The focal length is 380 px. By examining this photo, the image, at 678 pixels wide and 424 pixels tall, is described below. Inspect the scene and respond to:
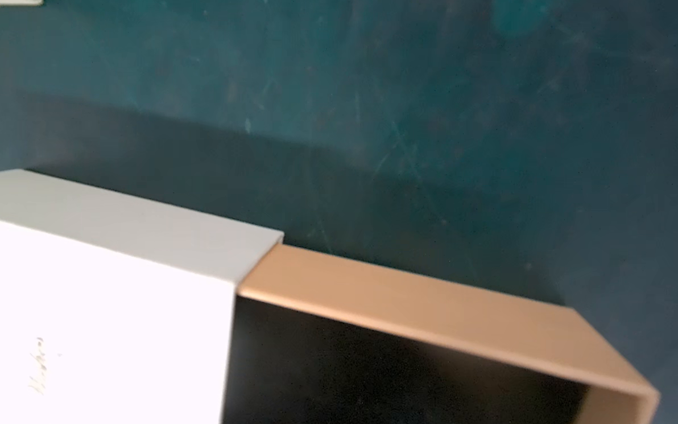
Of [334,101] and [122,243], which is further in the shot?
[334,101]

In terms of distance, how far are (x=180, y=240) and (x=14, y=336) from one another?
0.053 meters

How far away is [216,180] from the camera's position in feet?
0.359

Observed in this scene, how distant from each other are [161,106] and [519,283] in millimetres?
107

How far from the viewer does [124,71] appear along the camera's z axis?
0.107 metres

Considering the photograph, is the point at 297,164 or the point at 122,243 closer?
the point at 122,243

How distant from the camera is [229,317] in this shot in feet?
0.255

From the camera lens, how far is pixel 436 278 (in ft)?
0.355

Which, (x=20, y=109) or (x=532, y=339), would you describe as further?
(x=20, y=109)

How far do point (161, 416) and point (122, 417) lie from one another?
0.039 feet

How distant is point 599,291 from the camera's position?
105 millimetres

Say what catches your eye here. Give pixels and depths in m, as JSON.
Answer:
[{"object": "jewelry box", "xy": [73, 363], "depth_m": 0.085}]

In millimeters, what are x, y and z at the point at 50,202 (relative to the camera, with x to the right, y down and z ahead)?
(-80, -3, 94)

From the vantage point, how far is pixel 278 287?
0.265ft

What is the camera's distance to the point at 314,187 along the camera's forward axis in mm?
107

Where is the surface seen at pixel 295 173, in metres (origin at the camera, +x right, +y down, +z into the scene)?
(-0.013, -0.010, 0.107)

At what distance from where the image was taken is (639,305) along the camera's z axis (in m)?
0.105

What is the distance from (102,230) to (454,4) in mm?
97
